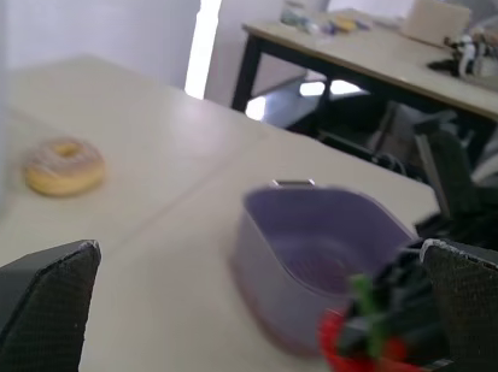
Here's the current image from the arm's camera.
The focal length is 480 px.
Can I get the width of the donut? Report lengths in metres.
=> A grasp on the donut requires a jaw opening of about 0.08 m.
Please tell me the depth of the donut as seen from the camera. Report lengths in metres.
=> The distance between the camera and the donut comes out to 0.48 m.
